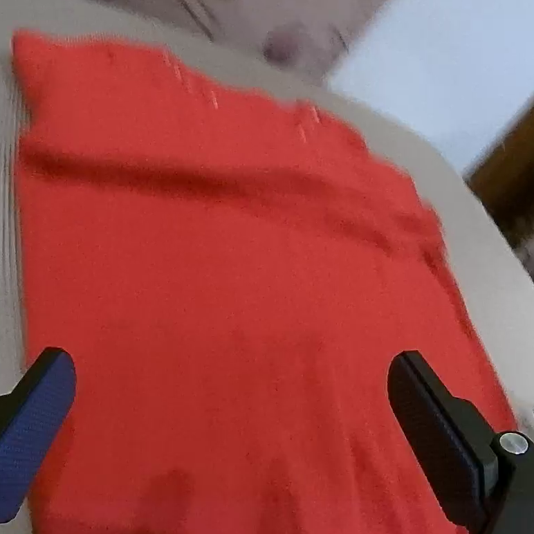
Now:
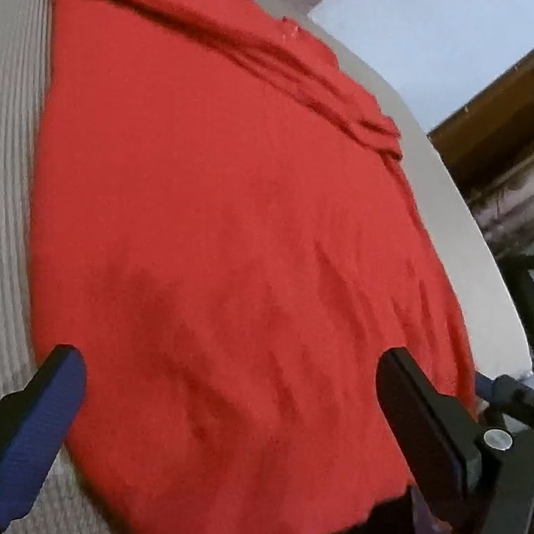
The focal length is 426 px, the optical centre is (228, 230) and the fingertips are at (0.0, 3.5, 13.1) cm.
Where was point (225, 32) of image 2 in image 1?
[227, 176]
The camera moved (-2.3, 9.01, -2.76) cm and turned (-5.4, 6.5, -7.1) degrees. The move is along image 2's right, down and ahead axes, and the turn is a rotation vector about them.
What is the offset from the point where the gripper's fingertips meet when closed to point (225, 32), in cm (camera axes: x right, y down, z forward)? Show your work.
Same point in image 1: (227, 176)
Lens distortion: too large to triangulate
Depth by eye ~ 31.1 cm
Right of the camera ~ -0.3 cm
Down from the camera ~ -15.7 cm
Offset = (right, down, depth) - fingertips = (-0.3, -15.7, 31.1) - (0.0, 3.5, 13.1) = (-0.3, -19.2, 18.0) cm
Between the fingers? no
